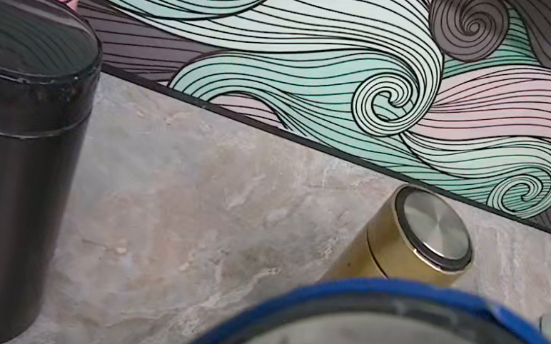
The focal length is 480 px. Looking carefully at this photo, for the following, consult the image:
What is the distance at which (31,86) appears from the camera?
0.224 metres

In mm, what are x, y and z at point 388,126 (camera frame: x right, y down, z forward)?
(172, -62, 699)

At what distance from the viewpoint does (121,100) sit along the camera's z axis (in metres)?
0.569

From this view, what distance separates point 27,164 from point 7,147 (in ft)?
0.050

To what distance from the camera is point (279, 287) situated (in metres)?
0.491

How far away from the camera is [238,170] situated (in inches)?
22.64

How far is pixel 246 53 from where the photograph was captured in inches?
24.40

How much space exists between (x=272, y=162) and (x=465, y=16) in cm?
30.2

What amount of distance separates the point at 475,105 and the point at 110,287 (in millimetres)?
532

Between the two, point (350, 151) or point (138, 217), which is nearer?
point (138, 217)

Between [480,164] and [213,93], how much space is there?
43.7 cm

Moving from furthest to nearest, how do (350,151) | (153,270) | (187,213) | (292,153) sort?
(350,151) > (292,153) > (187,213) > (153,270)

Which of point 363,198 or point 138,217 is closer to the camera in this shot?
point 138,217

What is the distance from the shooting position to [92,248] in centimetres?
44.5

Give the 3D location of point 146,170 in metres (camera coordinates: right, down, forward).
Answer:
(-0.123, -0.001, 0.521)

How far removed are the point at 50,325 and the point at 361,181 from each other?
15.93 inches

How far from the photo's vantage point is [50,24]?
24.8 cm

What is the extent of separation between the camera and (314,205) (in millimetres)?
591

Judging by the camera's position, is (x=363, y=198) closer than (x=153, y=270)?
No

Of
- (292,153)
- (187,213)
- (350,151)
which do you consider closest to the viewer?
(187,213)

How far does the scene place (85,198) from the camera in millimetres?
472

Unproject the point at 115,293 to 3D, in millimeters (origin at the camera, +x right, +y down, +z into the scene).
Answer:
(-125, 95, 425)

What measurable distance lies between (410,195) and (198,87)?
1.365 ft
